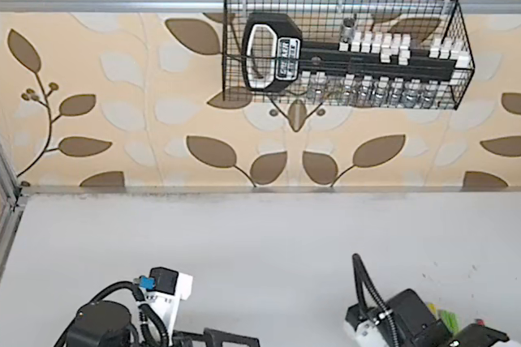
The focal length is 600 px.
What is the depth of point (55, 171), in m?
1.263
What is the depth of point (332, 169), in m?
1.242
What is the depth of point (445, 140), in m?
1.182
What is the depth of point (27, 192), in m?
1.285
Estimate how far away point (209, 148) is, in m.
1.209
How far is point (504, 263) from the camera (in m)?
1.112
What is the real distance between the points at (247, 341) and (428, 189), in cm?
71.1
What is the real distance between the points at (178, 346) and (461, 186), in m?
0.829
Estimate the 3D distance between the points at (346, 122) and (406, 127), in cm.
11.8
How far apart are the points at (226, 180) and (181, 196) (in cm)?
10.1
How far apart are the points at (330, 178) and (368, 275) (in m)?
0.571
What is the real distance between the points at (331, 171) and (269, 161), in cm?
13.4
